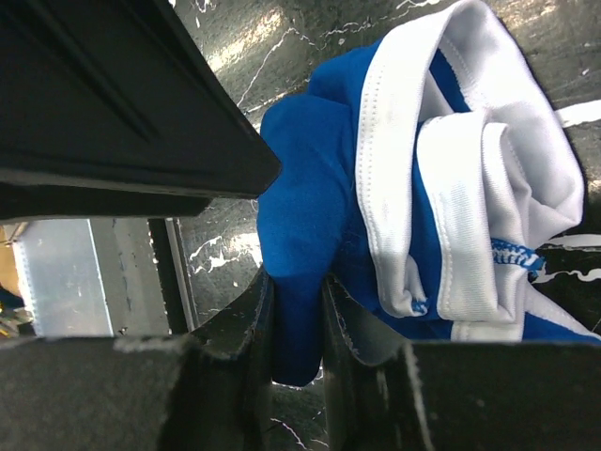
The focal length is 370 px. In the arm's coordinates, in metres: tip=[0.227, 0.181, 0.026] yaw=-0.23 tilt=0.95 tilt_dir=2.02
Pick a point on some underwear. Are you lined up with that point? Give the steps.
Underwear: at (300, 208)
Where the gripper would land, going straight down: (333, 265)
Offset right in the picture ≈ 0.016 m, after correcting for the viewing angle (in raw pixels, the point is left of the landing spot)
Offset up in the picture ≈ 0.032 m
Picture right, in the arm's axes = (cos(yaw), sin(yaw)) = (cos(-0.23), sin(-0.23)) = (0.974, -0.228)
Picture up, in the arm's axes = (-sin(yaw), cos(yaw)) = (0.228, 0.974)
Move = offset right · picture right + offset up · picture up = 0.016 · (0.974, -0.228) + 0.032 · (0.228, 0.974) = (0.023, 0.028) m
Target = tip + move = (0.227, 0.181) + (0.023, 0.028) = (0.250, 0.209) m
Length of the move = √(0.023² + 0.028²) = 0.036 m
Lined up (within 0.02 m)? 0.036 ≥ 0.02, so no
